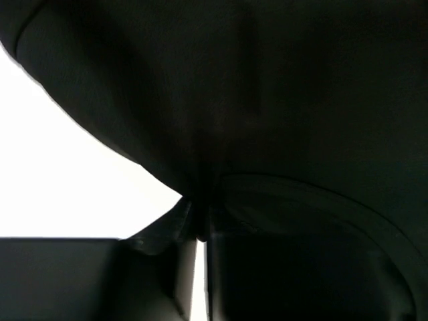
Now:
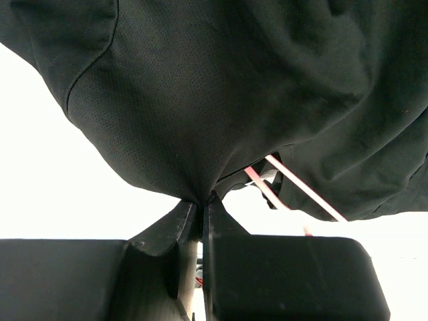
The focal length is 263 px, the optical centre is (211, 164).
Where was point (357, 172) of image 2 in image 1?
out of view
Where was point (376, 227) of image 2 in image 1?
out of view
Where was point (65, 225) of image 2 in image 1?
out of view
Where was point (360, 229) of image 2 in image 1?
out of view
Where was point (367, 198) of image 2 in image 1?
out of view
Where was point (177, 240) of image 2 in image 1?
on the gripper
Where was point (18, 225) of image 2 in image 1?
out of view
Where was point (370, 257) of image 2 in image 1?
on the gripper
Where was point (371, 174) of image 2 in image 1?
out of view
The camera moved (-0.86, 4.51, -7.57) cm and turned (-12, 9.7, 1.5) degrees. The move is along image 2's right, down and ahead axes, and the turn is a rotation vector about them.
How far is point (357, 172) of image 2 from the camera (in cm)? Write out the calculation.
Match in image 1: out of view, so can't triangulate
Estimated depth ≈ 26.0 cm
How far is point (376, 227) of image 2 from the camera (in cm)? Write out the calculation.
Match in image 1: out of view, so can't triangulate
Estimated depth ≈ 36.4 cm
